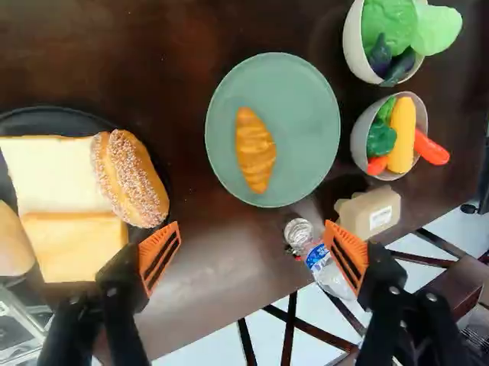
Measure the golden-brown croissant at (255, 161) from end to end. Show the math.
Actual size: about 12.7 cm
Edges: (255, 113), (255, 192)
Size in the image = 192 - 113 = 79 px
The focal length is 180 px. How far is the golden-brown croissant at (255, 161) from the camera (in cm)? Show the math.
Depth = focal length * actual size / size in the image = 180 * 12.7 / 79 = 28.9 cm
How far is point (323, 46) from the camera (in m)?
0.316
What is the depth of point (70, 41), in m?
0.213
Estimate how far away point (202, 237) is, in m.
0.338
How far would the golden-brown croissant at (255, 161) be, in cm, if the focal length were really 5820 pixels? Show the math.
Depth = focal length * actual size / size in the image = 5820 * 12.7 / 79 = 935.6 cm
